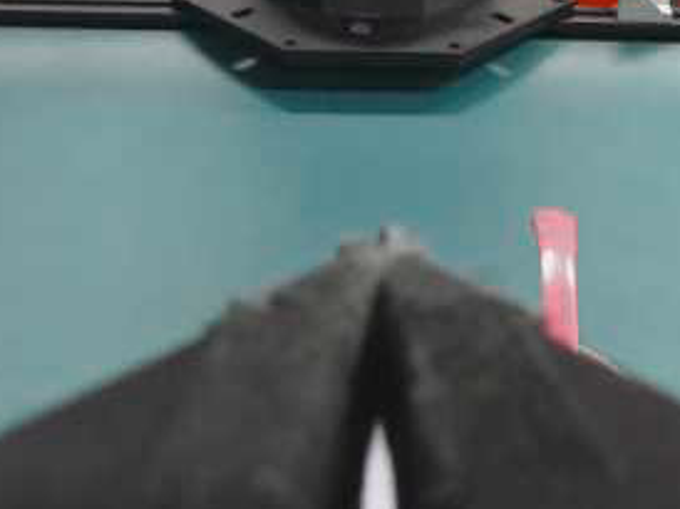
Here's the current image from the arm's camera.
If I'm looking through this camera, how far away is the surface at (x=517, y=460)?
Approximately 7.6cm.
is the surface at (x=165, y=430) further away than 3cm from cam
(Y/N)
Y.
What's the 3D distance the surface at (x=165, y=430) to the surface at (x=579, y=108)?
Approximately 65.2cm.
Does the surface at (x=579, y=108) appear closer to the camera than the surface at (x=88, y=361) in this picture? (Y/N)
N.
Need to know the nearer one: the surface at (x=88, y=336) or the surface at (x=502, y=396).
The surface at (x=502, y=396).
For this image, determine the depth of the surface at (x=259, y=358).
Approximately 9.1cm.
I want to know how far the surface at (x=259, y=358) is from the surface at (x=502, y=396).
Approximately 1.5cm.
